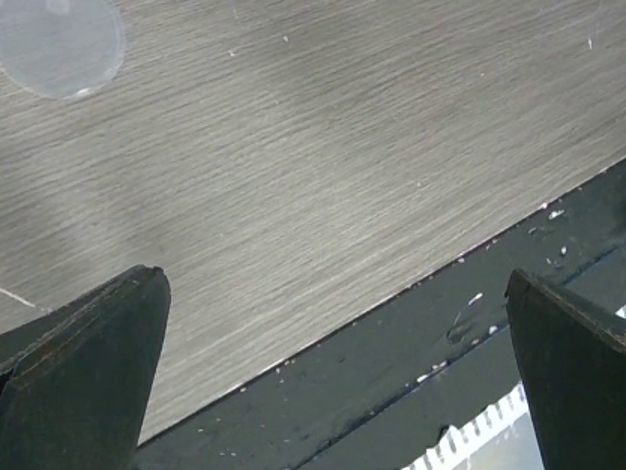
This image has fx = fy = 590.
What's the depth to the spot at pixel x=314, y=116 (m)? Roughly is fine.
The spot at pixel x=314, y=116 has a depth from the camera of 0.35 m.
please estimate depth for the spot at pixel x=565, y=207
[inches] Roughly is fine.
The spot at pixel x=565, y=207 sits 17 in from the camera.
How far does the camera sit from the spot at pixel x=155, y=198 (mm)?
The spot at pixel x=155, y=198 lies at roughly 319 mm from the camera.
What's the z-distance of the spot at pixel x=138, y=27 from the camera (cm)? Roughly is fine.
The distance between the lens and the spot at pixel x=138, y=27 is 31 cm.
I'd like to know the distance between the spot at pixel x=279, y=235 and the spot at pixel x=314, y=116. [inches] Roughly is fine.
The vector from the spot at pixel x=279, y=235 to the spot at pixel x=314, y=116 has a length of 3 in.
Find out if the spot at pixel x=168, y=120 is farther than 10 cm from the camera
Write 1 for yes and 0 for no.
1
